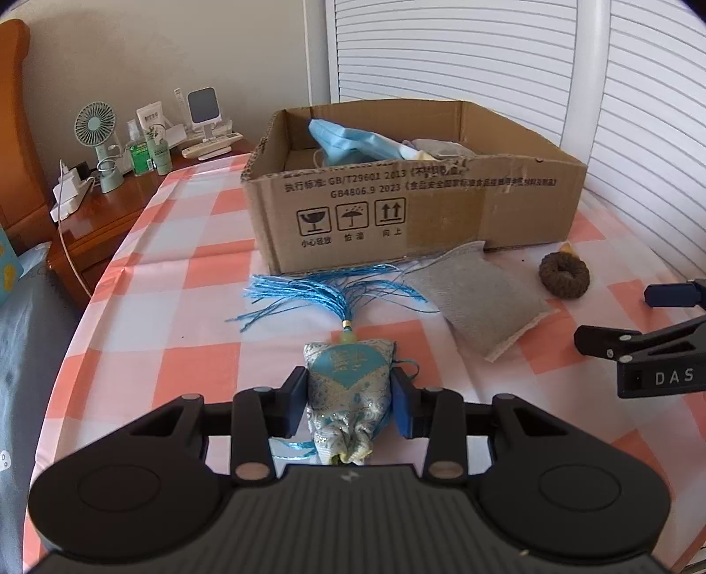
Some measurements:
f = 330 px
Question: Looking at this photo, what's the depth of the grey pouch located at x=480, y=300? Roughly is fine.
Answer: roughly 18cm

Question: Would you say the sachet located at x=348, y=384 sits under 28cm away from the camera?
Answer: yes

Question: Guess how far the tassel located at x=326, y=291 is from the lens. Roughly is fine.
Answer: roughly 21cm

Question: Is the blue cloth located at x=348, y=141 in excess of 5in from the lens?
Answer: yes

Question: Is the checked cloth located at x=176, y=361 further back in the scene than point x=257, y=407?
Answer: yes

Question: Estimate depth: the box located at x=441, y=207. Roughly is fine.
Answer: roughly 21cm

